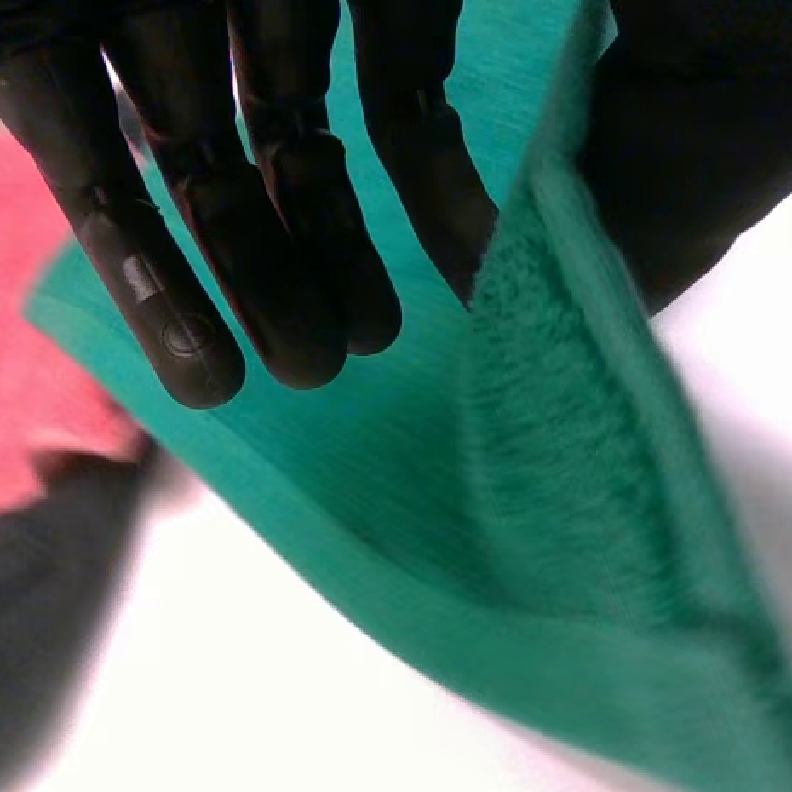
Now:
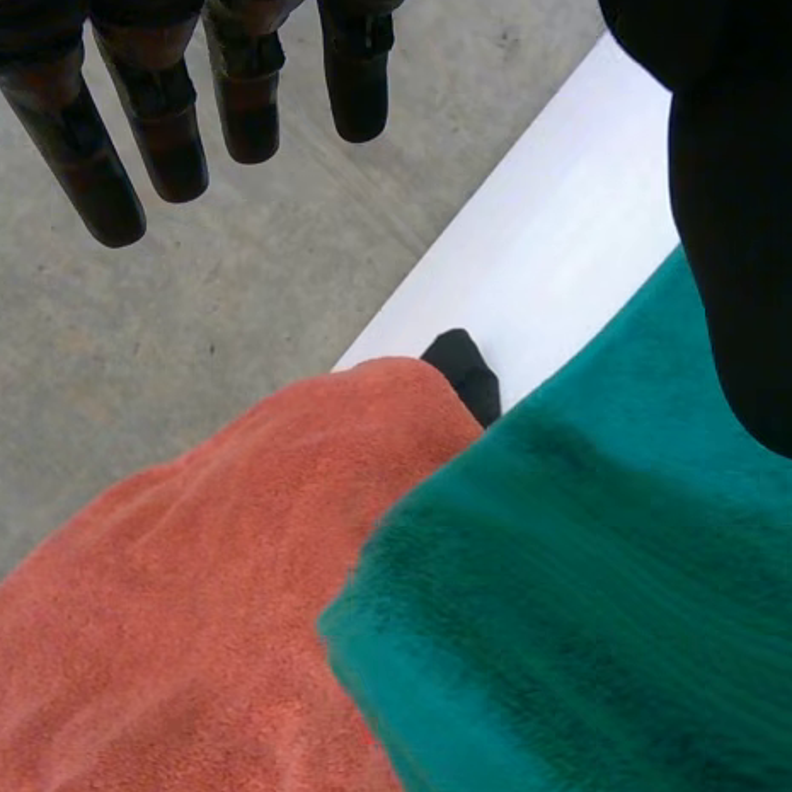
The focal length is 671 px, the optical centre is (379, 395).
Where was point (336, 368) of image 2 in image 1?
hidden
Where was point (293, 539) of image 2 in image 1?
[4, 256]
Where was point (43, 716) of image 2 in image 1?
out of view
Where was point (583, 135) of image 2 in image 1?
out of view
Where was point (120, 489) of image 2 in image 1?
out of view
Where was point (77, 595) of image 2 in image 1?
out of view
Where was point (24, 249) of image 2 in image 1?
out of view
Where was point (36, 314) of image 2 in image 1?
out of view
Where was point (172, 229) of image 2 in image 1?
out of view
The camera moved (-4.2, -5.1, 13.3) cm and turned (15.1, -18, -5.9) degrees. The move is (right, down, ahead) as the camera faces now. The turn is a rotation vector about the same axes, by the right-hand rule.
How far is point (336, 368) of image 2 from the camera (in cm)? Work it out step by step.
In image 1: hidden, so can't triangulate
Estimated depth ≈ 64.2 cm
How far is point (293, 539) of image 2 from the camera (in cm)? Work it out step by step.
In image 1: (4, 256)
Lens distortion: small
Corrected for the turn = (4, 256) rotated by (-15.1, 18, 5.9) degrees = (257, 418)
Parallax in y = 418 - 539 = -121 px
Pixels from centre = 418 - 395 = 23 px
Depth = (focal length * move down - pixels from centre * move ahead) / parallax = (671 * (-5.1) - 23 * 13.3) / (-121) = (-3422.1 - 305.9) / (-121) = -3728 / (-121) = 30.8 cm
